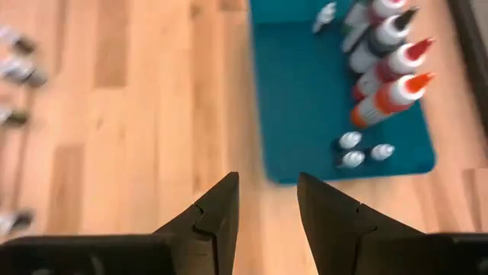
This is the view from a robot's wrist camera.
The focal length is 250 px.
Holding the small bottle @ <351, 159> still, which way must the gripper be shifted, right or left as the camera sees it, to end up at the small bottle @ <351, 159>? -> right
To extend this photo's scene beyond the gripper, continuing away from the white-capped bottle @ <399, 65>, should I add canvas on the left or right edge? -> left
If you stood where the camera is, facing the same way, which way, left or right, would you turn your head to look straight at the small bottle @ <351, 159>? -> right
